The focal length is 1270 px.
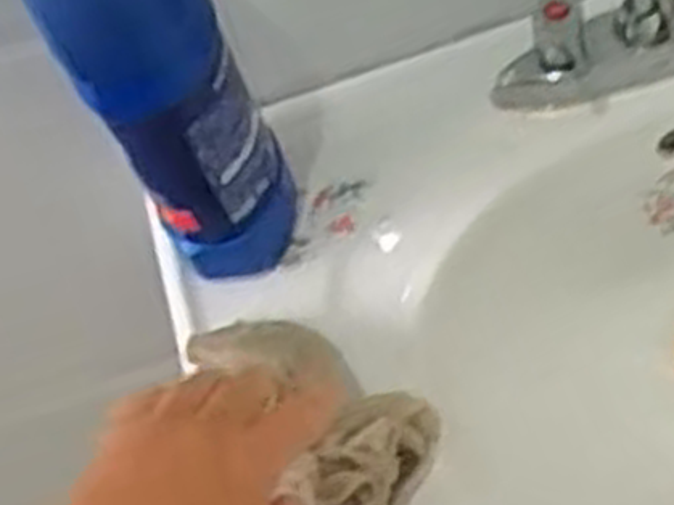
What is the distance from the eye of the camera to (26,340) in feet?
3.167

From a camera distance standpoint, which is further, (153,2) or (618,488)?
(618,488)

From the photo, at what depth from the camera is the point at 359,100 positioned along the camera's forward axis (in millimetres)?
789

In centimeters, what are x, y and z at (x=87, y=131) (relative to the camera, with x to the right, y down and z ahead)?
(-14.2, -7.1, 79.4)

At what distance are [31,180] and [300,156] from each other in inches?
6.56

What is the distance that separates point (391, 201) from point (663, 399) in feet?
0.704

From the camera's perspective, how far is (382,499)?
0.606m

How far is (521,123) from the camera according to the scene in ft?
2.460

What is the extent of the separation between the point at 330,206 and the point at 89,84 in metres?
0.184

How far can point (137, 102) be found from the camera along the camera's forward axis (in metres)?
0.609

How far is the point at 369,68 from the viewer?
792 millimetres

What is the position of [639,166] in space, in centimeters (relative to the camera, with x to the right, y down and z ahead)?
(18.2, -5.3, 75.5)

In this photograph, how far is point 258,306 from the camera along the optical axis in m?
0.737

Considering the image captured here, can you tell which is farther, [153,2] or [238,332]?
[238,332]

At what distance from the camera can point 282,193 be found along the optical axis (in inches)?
28.31

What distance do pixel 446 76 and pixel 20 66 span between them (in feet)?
0.783

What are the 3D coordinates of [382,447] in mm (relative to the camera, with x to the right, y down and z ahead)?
(22, 92, 606)

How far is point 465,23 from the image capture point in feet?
2.535

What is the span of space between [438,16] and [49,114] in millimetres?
228

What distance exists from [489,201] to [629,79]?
11.5cm
